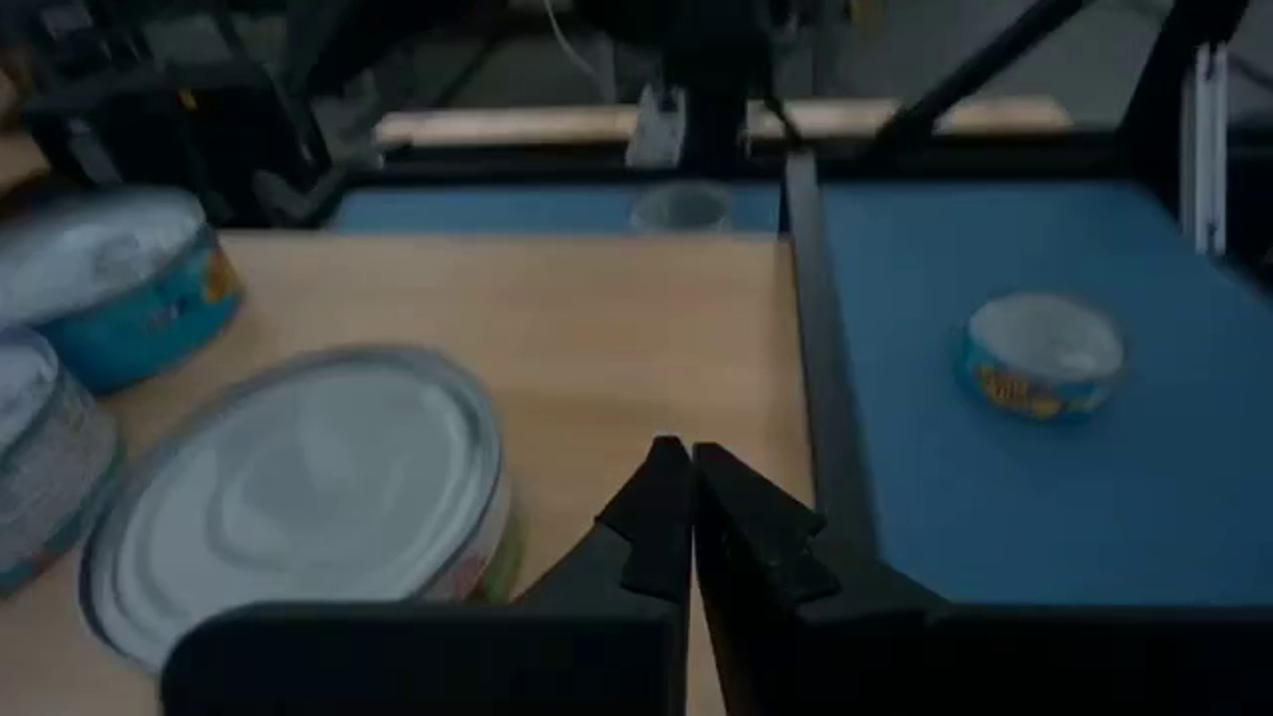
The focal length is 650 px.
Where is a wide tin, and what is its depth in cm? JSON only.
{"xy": [299, 506], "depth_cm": 13.5}
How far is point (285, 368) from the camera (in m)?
0.167
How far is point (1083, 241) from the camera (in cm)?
49.1
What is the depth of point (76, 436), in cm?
17.3
